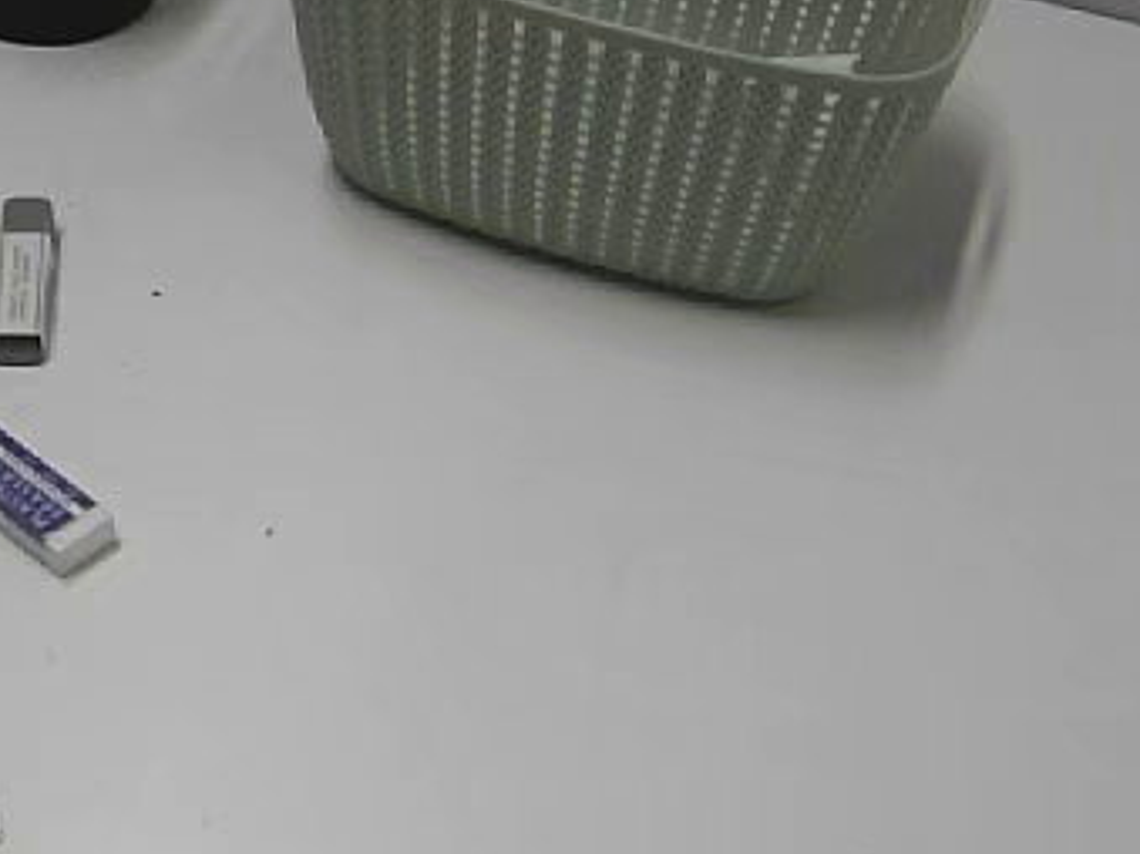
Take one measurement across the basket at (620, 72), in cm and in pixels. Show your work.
Physical size ~ 18.5 cm
Edges: (317, 112), (936, 112)
Size in pixels = 936 - 317 = 619 px
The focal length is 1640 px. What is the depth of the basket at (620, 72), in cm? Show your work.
Distance = focal length * physical size / size in pixels = 1640 * 18.5 / 619 = 49.0 cm
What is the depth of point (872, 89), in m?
0.438
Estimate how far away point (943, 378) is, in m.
0.498
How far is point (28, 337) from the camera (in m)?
0.469
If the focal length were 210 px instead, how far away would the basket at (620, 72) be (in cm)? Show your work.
Distance = focal length * physical size / size in pixels = 210 * 18.5 / 619 = 6.3 cm
